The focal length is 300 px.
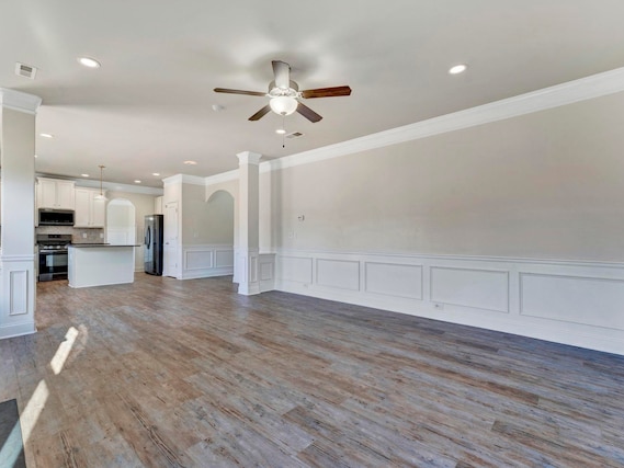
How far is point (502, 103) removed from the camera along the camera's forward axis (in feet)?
12.4

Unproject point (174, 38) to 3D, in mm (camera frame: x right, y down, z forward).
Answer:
(-1130, -1603, 2416)

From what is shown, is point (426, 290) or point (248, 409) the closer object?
point (248, 409)

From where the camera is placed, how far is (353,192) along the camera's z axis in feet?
17.5

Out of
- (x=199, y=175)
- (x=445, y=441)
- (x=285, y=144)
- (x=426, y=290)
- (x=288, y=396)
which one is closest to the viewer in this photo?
(x=445, y=441)

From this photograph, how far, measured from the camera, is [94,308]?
4718mm

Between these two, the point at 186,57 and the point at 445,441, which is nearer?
the point at 445,441

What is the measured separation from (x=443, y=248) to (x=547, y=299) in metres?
1.27

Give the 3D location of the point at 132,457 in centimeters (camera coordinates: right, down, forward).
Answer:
(-99, 123, 160)

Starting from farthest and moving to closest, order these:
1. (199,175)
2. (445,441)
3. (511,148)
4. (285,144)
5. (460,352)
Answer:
1. (199,175)
2. (285,144)
3. (511,148)
4. (460,352)
5. (445,441)

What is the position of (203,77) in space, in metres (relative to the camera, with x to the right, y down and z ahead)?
(-1.11, -1.60, 3.01)

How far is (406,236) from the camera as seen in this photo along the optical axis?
186 inches

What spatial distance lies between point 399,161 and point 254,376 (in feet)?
12.2

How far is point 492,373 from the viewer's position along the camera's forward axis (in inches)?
109

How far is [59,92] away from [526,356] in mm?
5735

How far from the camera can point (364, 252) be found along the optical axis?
5.19 metres

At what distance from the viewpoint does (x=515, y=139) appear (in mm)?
3786

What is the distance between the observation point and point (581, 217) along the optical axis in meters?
3.42

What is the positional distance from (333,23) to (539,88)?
261 centimetres

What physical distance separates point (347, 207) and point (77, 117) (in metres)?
4.25

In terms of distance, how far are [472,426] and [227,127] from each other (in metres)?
4.38

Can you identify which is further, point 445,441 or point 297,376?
point 297,376

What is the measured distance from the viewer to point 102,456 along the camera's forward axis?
5.25ft
